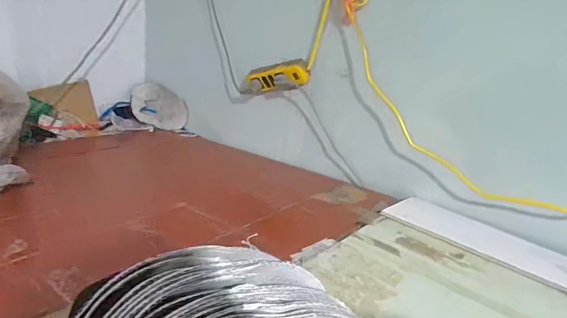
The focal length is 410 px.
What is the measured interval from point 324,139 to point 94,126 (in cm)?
74.7

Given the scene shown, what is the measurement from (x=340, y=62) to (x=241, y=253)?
67.2cm

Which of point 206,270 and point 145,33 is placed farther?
point 145,33

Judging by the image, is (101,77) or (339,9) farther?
(101,77)

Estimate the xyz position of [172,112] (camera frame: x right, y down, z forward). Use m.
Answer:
(-0.372, -0.155, 1.378)

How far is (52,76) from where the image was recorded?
1207mm

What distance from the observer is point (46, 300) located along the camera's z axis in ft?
1.699

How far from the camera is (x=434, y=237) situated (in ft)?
2.578

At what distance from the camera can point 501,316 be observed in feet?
1.999

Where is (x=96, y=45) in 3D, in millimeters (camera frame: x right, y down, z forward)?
(-573, -348, 1258)

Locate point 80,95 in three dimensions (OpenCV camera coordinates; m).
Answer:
(-0.630, -0.196, 1.265)

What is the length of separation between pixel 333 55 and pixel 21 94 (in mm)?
683

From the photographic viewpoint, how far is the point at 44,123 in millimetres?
1185

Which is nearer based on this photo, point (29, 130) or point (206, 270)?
point (206, 270)

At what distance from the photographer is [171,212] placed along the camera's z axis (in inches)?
29.88

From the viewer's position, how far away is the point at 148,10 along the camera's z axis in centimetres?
133.5

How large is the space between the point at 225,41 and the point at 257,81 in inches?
6.75

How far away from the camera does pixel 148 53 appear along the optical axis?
4.590 feet

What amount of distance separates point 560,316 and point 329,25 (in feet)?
2.389

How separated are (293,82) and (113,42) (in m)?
0.642

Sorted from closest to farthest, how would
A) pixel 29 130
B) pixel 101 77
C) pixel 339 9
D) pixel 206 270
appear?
pixel 206 270
pixel 339 9
pixel 29 130
pixel 101 77

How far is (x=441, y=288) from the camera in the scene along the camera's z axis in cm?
64.4

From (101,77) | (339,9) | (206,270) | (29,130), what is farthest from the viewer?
(101,77)
